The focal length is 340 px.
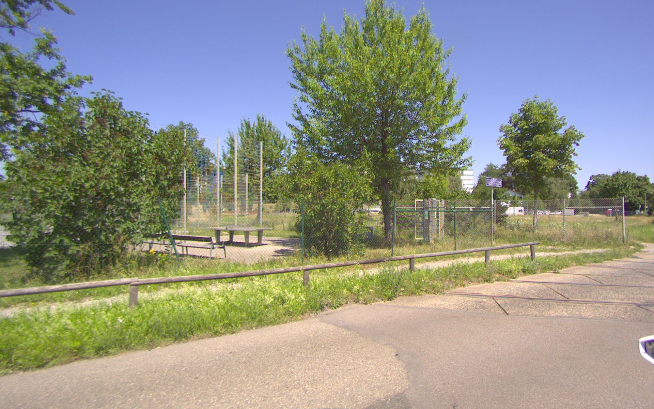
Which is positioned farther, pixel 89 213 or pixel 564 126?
pixel 564 126

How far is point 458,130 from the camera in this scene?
1323 cm

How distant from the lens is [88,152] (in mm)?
6546

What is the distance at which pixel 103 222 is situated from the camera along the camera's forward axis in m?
6.87

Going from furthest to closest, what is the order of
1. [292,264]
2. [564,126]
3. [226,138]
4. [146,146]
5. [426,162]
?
[226,138], [564,126], [426,162], [146,146], [292,264]

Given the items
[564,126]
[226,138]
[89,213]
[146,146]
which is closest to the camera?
[89,213]

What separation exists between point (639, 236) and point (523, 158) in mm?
7276

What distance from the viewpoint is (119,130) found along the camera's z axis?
7.78 meters

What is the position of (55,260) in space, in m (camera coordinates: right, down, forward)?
(-5.28, 1.00, 6.46)

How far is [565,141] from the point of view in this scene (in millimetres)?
16465

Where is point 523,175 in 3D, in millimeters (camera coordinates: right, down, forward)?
(10654, -1675, 18467)

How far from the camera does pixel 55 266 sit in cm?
639

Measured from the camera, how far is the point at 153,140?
27.6 ft

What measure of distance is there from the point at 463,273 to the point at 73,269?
8.13 metres

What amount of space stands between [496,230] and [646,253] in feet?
19.8

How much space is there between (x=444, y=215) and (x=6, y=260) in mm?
17903

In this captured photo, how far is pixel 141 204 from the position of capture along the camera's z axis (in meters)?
7.63

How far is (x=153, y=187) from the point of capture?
7660 millimetres

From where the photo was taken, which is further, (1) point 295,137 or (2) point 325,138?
(1) point 295,137

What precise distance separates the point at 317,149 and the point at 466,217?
9.41 metres

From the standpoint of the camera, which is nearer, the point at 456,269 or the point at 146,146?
the point at 456,269

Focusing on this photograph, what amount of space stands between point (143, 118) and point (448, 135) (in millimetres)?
10166

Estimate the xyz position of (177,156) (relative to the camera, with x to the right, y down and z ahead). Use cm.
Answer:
(-388, -125, 857)
